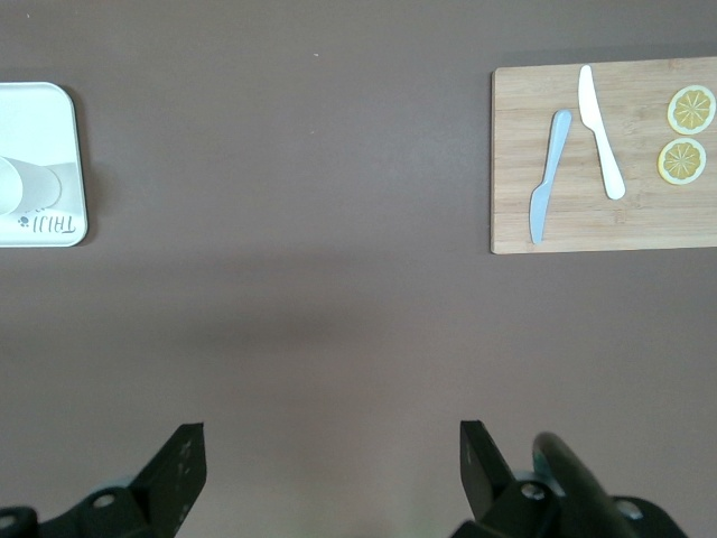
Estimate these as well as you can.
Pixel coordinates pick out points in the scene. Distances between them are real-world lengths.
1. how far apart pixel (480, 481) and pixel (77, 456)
approximately 770 mm
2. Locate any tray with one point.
(50, 112)
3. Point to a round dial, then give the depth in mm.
can't see any round dial
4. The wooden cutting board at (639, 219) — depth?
approximately 571 mm
